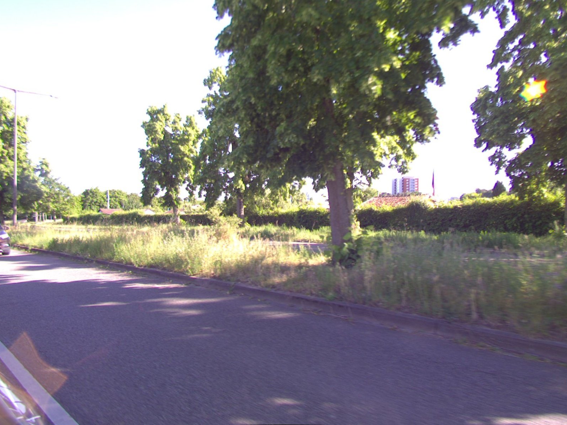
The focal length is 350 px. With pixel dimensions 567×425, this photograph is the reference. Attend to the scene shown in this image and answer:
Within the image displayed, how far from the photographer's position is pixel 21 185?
103 ft

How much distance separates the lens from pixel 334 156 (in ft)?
22.9

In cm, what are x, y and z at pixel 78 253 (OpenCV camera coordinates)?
(-767, 150, 1325)

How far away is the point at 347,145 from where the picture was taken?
21.1 feet

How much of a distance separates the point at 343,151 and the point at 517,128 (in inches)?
560

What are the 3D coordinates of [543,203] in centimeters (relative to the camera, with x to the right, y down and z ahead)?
(1479, -52, 2007)

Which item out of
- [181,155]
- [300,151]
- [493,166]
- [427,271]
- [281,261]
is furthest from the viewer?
[181,155]

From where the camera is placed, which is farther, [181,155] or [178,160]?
[181,155]

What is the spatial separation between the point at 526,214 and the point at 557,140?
568cm

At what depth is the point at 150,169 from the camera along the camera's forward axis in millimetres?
37815

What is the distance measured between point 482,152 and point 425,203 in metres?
5.93

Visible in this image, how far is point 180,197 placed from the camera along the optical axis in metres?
38.0

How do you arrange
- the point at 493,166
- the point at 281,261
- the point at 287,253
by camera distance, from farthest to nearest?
1. the point at 493,166
2. the point at 287,253
3. the point at 281,261

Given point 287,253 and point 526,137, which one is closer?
point 287,253

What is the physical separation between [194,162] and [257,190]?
7972 millimetres

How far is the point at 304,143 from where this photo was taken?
636cm

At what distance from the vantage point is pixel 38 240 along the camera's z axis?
59.3 feet

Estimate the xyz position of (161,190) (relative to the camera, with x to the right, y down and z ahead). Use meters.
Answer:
(-14.95, -2.60, 43.32)

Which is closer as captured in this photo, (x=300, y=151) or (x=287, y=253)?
(x=300, y=151)

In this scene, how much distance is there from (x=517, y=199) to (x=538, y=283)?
20.1 meters

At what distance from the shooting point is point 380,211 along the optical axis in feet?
88.5

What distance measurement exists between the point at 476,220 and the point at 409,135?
17.1 metres

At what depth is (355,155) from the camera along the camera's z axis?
21.0 ft
